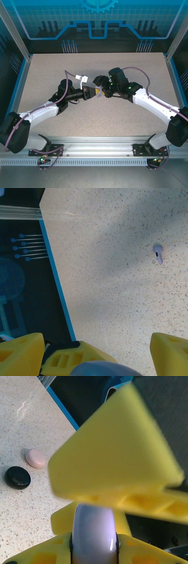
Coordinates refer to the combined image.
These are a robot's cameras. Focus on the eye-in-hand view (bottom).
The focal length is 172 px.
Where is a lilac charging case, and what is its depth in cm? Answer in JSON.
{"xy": [94, 529], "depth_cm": 7.2}
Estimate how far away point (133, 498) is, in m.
0.053
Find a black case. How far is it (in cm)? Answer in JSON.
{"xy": [17, 477], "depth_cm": 32.1}
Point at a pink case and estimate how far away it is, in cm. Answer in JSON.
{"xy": [36, 458], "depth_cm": 38.6}
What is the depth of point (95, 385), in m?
0.666
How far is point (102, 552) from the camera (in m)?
0.069
